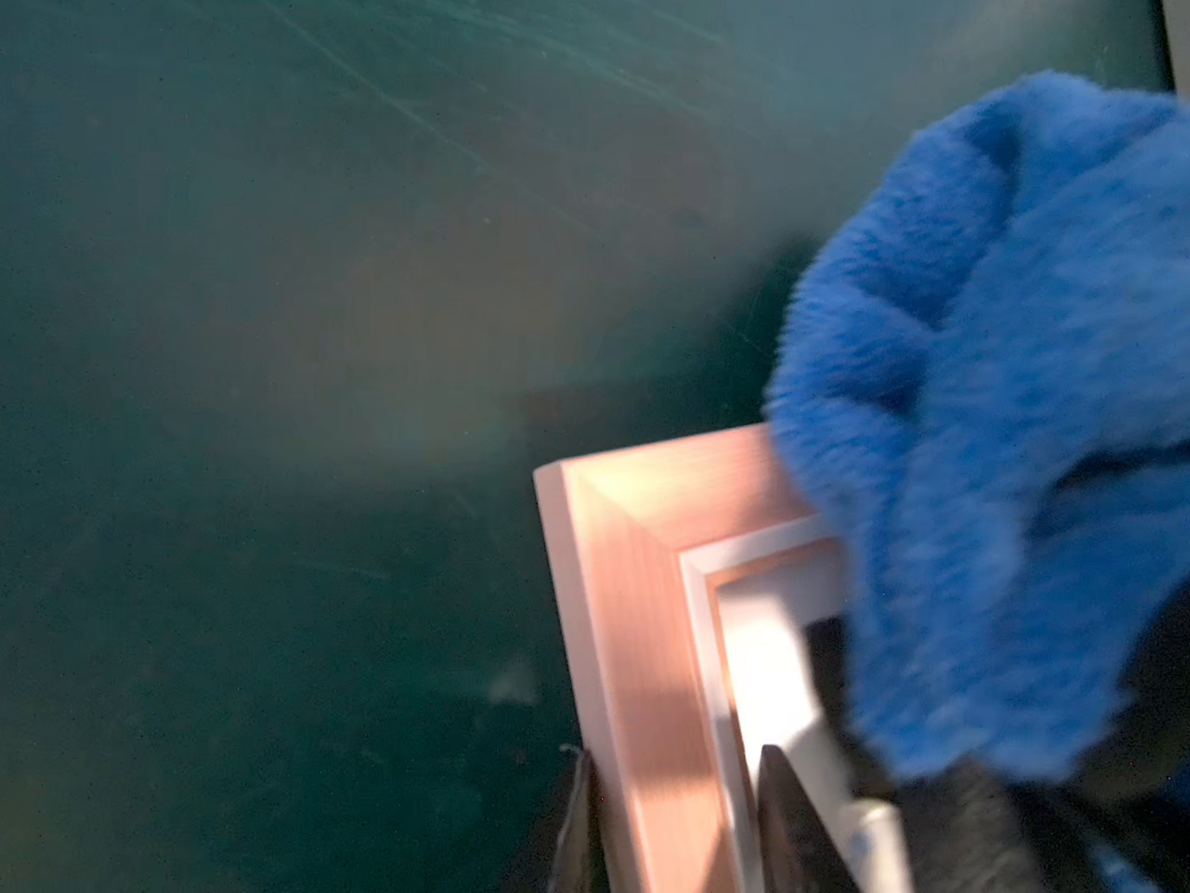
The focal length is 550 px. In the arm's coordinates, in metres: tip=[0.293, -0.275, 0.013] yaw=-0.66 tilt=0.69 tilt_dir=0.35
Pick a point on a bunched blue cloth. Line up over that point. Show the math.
Bunched blue cloth: pixel (1027, 423)
Going straight down, the gripper lands at: (677, 732)
Offset right in the image ~ 0.024 m
Offset up in the image ~ 0.048 m
Image right, in the arm's axes = (cos(yaw), sin(yaw)) = (cos(-0.66), sin(-0.66)) = (0.790, -0.613)
Image up, in the arm's axes = (-sin(yaw), cos(yaw)) = (0.613, 0.790)
Move = offset right * image right + offset up * image up = 0.024 * (0.790, -0.613) + 0.048 * (0.613, 0.790) = (0.048, 0.023) m
Target = tip + move = (0.293, -0.275) + (0.048, 0.023) = (0.341, -0.252) m
Distance to move = sqrt(0.048**2 + 0.023**2) = 0.053 m
Lined up already (within 0.02 m)? 0.053 >= 0.02, so no
